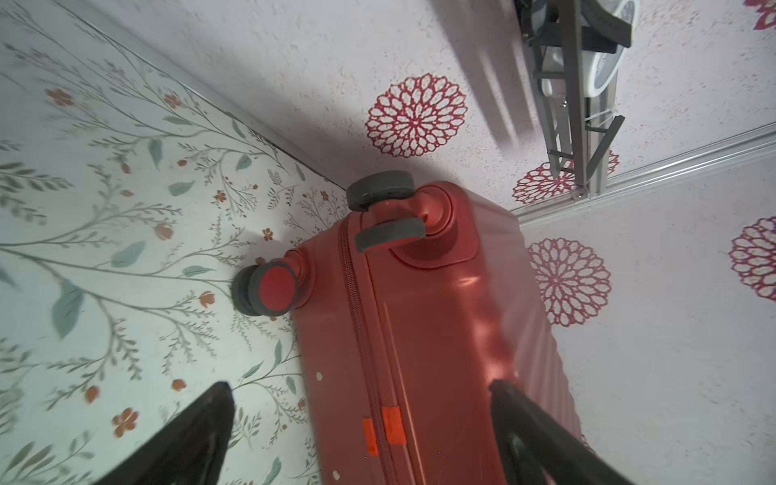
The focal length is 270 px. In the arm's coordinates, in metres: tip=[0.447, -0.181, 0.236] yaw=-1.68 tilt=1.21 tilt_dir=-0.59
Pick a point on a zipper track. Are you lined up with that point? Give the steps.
Zipper track: pixel (357, 319)
Going straight down, the gripper lands at: (156, 399)
Error right in the picture ≈ 0.116 m
Error up in the picture ≈ 0.064 m
Picture right, in the arm's axes = (cos(yaw), sin(yaw)) = (cos(-1.68), sin(-1.68)) = (-0.109, -0.994)
Picture up, in the arm's axes = (-sin(yaw), cos(yaw)) = (0.994, -0.109)
Move = error right × picture right + error up × picture up = 0.116 × (-0.109, -0.994) + 0.064 × (0.994, -0.109) = (0.051, -0.122) m
New position = tip + move = (0.447, -0.181) + (0.051, -0.122) = (0.498, -0.303) m
Distance to move = √(0.051² + (-0.122)²) = 0.132 m
Lined up (within 0.02 m)? 0.132 ≥ 0.02, so no
